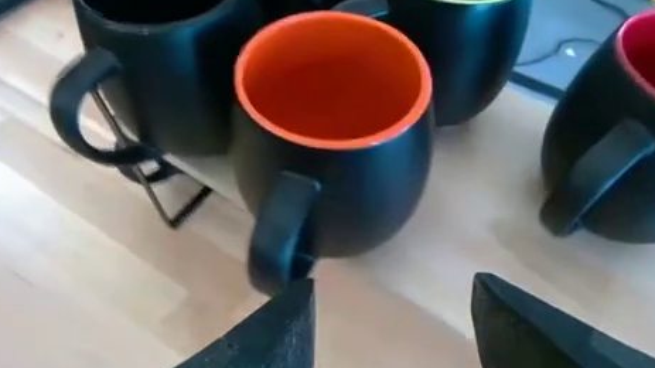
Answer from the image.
<question>If a robot asked for the leftmost of the orange-red-lined mug and the handle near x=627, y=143 picked the orange-red-lined mug, did it make a mistake?</question>
<answer>no</answer>
<question>If this photo were rotated 180 degrees, would the orange-red-lined mug end up to the left or right of the handle?</question>
<answer>right</answer>
<question>If you need the shorter item, which of the orange-red-lined mug or the handle should you not choose?</question>
<answer>the orange-red-lined mug</answer>
